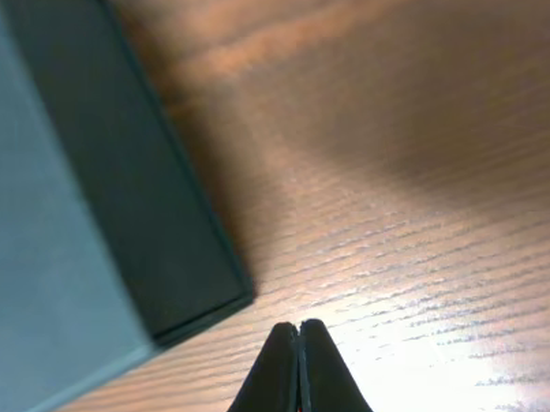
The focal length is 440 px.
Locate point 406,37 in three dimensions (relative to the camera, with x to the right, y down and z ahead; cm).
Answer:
(5.5, -7.1, 18.2)

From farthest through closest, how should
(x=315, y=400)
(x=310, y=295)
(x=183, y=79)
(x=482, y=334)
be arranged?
(x=183, y=79), (x=310, y=295), (x=482, y=334), (x=315, y=400)

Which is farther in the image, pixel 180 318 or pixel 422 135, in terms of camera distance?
pixel 422 135

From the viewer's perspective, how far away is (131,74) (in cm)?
21.4

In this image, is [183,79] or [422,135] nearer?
[422,135]

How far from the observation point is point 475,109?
0.173 m

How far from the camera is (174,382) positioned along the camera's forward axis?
0.224m

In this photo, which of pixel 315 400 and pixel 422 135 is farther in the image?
pixel 422 135

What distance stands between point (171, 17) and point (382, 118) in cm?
12.0

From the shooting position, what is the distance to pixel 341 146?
0.633 ft

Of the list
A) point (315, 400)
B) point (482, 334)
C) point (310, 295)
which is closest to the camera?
point (315, 400)

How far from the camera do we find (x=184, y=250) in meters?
0.177

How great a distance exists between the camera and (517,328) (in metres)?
0.169

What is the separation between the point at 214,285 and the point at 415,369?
9.0cm

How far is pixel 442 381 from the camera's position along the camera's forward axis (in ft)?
0.590

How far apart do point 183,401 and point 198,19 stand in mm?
189

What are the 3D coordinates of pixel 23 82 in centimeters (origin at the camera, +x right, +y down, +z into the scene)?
(-8.1, -4.0, 14.5)

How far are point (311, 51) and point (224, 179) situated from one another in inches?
2.83

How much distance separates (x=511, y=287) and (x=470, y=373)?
0.038m

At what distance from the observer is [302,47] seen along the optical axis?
19.9cm

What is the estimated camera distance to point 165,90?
224 millimetres

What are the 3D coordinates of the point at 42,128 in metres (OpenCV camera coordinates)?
(-0.074, -0.025, 0.143)

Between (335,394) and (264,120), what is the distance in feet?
0.512
